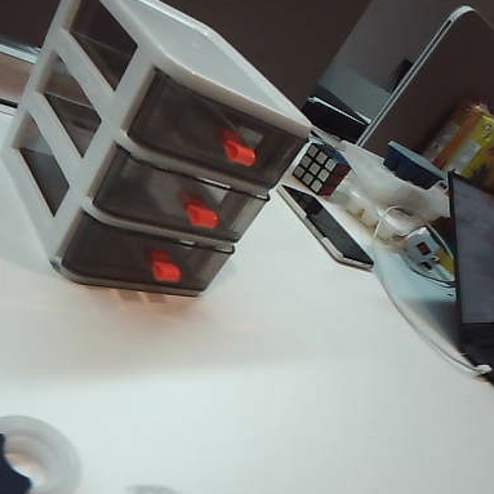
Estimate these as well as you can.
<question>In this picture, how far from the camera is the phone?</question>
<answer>0.806 m</answer>
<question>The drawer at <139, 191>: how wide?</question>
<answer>0.039 m</answer>
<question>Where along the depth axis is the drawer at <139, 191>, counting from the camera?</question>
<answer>0.370 m</answer>
